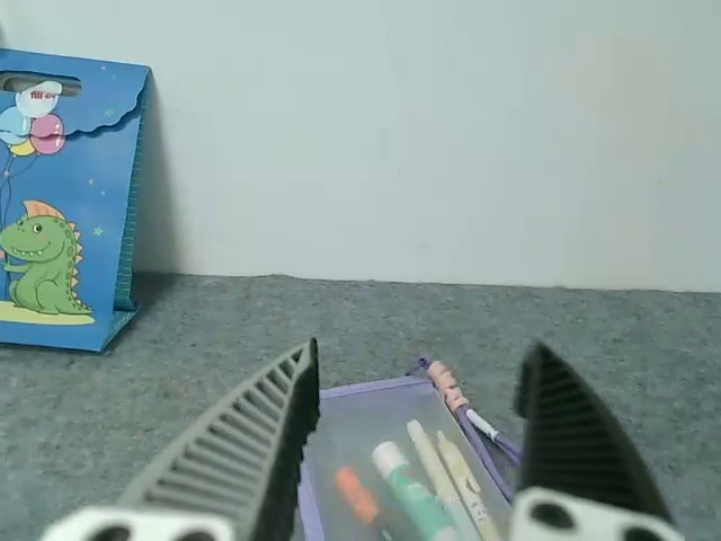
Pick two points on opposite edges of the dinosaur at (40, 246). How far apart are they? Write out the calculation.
True size ≈ 10.2 cm
Edges: (33, 199), (52, 314)
Size in the image = √((52 − 33)² + (314 − 199)²) = 117 px
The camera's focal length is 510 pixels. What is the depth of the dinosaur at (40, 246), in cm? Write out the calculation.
Depth = focal length × true size ÷ size in the image = 510 × 10.2 ÷ 117 = 44.5 cm
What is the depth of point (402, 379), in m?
0.435
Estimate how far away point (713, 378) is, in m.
0.449
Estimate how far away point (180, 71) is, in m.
0.470
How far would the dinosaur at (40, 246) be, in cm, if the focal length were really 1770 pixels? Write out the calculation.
Depth = focal length × true size ÷ size in the image = 1770 × 10.2 ÷ 117 = 154.3 cm
